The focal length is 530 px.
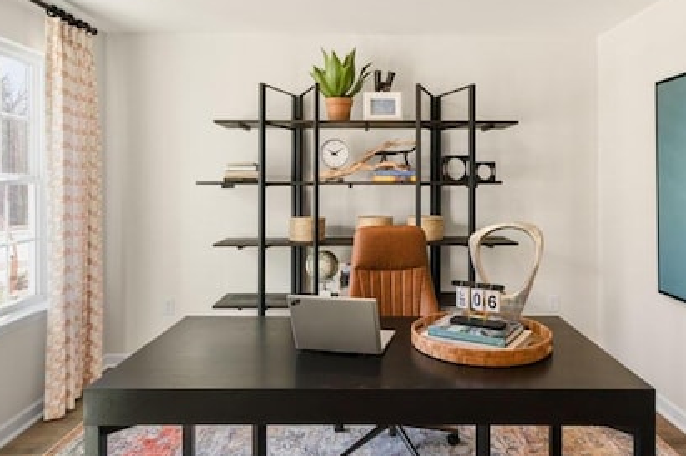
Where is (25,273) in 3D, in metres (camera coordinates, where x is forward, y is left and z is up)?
(3.26, 1.86, -0.26)

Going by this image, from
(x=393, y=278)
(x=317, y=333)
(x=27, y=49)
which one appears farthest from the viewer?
(x=27, y=49)

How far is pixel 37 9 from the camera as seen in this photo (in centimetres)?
309

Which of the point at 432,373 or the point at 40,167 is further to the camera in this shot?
the point at 40,167

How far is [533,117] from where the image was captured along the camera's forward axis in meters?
3.66

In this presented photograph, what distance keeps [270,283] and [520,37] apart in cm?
251

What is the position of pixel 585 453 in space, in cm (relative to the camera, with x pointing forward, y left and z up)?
(258, -120, -110)

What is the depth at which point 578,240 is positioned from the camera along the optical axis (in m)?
3.71

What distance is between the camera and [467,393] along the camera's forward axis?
1.43m

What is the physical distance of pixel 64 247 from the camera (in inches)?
126

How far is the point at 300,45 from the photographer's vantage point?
3.68m

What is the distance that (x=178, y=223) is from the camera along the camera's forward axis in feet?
12.6

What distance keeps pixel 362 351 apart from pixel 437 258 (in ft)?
6.29

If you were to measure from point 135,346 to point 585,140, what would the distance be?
357 centimetres

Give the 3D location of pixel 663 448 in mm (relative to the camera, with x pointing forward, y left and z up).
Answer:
(2628, -1623, -1111)

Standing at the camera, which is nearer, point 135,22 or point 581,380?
point 581,380

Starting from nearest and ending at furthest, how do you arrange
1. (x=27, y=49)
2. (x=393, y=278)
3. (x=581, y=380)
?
1. (x=581, y=380)
2. (x=393, y=278)
3. (x=27, y=49)

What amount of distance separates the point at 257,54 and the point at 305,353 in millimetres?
2592

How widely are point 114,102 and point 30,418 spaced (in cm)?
207

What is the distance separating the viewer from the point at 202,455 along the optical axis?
270 cm

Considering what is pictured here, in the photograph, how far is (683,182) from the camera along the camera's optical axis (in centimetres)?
264

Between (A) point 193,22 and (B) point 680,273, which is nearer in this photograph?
(B) point 680,273

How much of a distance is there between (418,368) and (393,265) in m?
1.00
